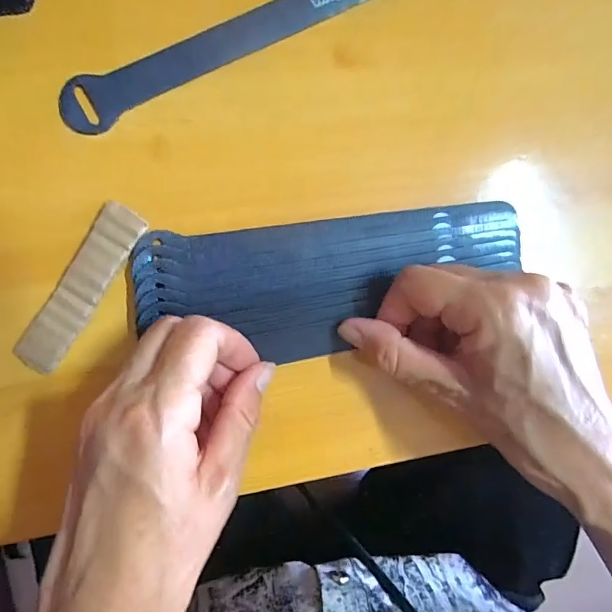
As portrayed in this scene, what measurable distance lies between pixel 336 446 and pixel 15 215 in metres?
0.201

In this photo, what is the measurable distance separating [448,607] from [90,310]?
263mm

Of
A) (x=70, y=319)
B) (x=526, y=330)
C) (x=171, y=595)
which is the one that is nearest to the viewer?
(x=171, y=595)

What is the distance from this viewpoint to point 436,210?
242 mm

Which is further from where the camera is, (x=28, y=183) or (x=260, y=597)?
(x=260, y=597)

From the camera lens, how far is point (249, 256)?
0.779ft

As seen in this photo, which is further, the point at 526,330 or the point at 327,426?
the point at 327,426

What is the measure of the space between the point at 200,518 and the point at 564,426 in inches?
5.78

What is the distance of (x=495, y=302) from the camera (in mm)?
186

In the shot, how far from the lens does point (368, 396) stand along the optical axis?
23.9cm

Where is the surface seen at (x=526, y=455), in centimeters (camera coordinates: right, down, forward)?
(9.2, 6.3, 18.9)

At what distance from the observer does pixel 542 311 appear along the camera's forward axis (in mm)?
188

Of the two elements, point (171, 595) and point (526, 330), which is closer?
point (171, 595)

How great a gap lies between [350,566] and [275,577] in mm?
47

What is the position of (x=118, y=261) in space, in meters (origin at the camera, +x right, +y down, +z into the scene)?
(-0.090, -0.022, 0.216)

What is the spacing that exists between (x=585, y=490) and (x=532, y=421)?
0.120 ft

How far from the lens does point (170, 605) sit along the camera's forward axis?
158 mm

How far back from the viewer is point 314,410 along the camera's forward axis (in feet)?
0.782

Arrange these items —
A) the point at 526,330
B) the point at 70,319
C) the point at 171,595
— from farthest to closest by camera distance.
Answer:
the point at 70,319
the point at 526,330
the point at 171,595

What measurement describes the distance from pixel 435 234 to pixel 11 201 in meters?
0.216

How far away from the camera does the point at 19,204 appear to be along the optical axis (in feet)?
0.736

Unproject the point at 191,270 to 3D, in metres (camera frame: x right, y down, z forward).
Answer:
(-0.058, -0.018, 0.227)

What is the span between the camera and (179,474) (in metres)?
0.163
